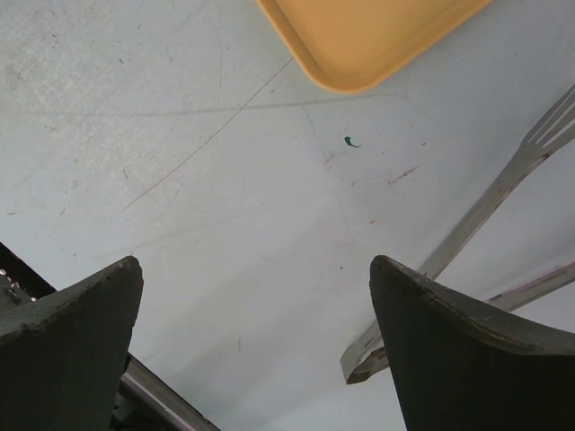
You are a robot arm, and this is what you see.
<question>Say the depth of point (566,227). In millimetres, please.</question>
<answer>309 millimetres from the camera.</answer>
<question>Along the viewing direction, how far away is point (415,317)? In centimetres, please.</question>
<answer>Close to 10.9 centimetres.</answer>
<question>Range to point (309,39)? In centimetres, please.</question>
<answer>Roughly 24.5 centimetres.</answer>
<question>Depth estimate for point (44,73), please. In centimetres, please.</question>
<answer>Estimated at 24.1 centimetres.</answer>
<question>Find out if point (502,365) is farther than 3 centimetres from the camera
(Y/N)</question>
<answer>Y</answer>
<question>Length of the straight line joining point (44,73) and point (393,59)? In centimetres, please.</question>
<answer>Estimated: 22.8 centimetres.</answer>
